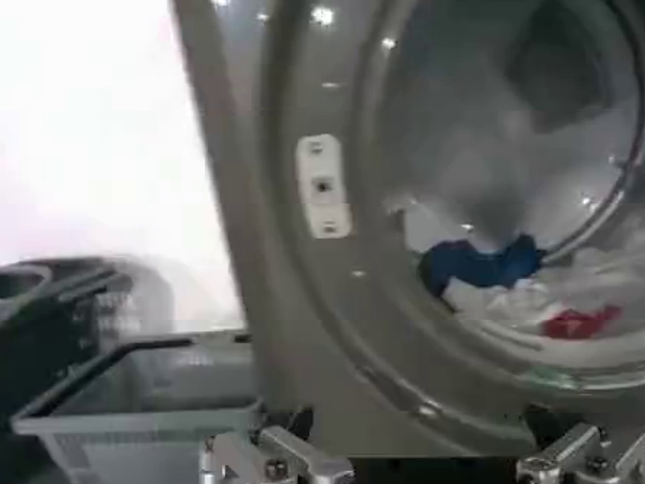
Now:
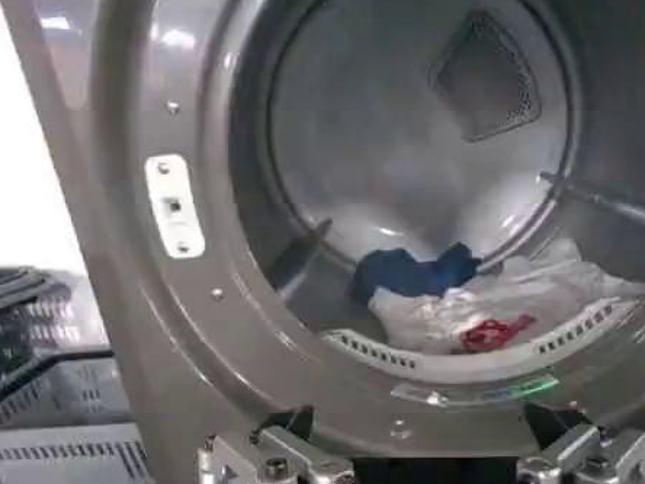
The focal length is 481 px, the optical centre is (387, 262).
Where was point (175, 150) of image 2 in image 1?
[328, 130]
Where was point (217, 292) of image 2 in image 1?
[358, 274]
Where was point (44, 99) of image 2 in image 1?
[207, 80]
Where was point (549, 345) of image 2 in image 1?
out of view
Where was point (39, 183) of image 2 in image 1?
[108, 177]
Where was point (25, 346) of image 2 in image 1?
[95, 336]
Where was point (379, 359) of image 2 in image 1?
[509, 345]
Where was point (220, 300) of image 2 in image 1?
[359, 282]
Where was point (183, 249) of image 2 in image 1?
[329, 229]
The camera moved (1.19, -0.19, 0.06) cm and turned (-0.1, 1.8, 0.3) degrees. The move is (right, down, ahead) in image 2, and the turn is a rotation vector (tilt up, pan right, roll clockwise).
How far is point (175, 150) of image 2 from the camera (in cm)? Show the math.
Same point in image 1: (328, 130)
Lens distortion: small
Without the rotation = (328, 130) rotated by (0.1, -1.8, -0.3) degrees = (312, 129)
Shift in x = 312 - 175 = 137 px
Pixels from centre = 312 - 387 = -75 px
Depth = (focal length * move right - pixels from centre * move ahead) / shift = (481 * 1.19 - (-75) * 0.06) / 137 = (572.39 - (-4.5)) / 137 = 576.89 / 137 = 4.2 cm
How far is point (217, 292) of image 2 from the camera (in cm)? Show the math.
Same point in image 1: (358, 274)
Lens distortion: small
Without the rotation = (358, 274) rotated by (0.1, -1.8, -0.3) degrees = (343, 273)
Shift in x = 343 - 217 = 126 px
Pixels from centre = 343 - 387 = -44 px
Depth = (focal length * move right - pixels from centre * move ahead) / shift = (481 * 1.19 - (-44) * 0.06) / 126 = (572.39 - (-2.64)) / 126 = 575.03 / 126 = 4.6 cm
